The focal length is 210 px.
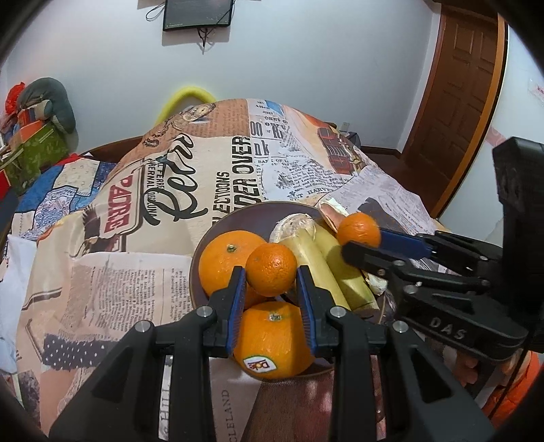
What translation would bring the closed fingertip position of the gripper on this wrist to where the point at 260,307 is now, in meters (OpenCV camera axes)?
(-0.008, 0.026, 0.006)

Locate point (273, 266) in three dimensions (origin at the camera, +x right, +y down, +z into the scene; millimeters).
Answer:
(1, 26, 113)

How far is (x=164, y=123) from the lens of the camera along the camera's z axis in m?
0.511

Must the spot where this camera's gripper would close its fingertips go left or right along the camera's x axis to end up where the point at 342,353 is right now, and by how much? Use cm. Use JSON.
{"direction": "right", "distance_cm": 2.3}

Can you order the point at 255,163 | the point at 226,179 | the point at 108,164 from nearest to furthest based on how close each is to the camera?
1. the point at 226,179
2. the point at 255,163
3. the point at 108,164

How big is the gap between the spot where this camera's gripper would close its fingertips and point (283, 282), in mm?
18

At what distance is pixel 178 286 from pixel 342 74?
67.39 inches

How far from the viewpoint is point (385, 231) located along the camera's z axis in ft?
0.518

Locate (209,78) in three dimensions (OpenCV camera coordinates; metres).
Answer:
(-0.398, -0.884, 1.050)

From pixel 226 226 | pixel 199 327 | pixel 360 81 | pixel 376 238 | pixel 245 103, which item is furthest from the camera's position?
pixel 360 81

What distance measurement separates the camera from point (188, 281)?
0.591 ft

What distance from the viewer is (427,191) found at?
1.648 meters

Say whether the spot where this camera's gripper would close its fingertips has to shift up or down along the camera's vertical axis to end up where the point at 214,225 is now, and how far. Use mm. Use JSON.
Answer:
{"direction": "up", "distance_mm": 28}

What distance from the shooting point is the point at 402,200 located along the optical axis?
340 mm

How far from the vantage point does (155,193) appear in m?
0.283

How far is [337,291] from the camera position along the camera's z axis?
15.1 cm

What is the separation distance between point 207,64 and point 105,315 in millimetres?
1363

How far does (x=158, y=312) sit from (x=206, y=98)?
1332 millimetres

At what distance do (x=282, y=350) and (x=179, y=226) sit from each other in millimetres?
187

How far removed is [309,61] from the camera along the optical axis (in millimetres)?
1133

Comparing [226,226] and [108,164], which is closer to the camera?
[226,226]

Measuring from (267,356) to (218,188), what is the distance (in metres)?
0.275

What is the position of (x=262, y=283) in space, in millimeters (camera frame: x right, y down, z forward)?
(-5, 35, 112)

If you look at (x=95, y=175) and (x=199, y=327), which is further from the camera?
(x=95, y=175)

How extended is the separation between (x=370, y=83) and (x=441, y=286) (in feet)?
6.189

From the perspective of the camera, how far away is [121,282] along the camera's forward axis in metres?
0.156

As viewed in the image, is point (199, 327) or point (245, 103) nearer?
point (199, 327)
